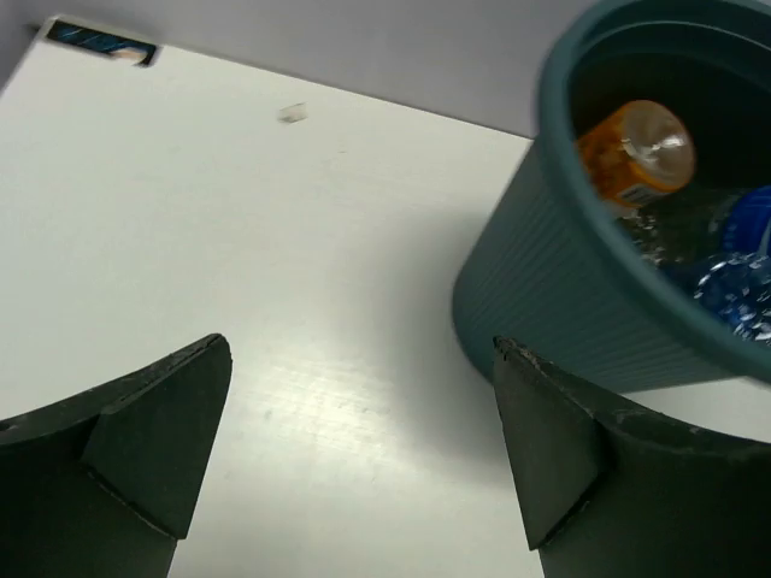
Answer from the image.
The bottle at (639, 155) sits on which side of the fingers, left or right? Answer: right
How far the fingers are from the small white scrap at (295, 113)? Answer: Roughly 40.8 cm.
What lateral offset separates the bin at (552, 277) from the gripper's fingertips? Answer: My estimate is 9.9 cm right.
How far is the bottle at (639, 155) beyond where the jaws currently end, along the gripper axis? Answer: Around 17.0 cm forward.
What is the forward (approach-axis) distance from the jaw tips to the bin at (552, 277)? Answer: 8.5 cm in the pointing direction.
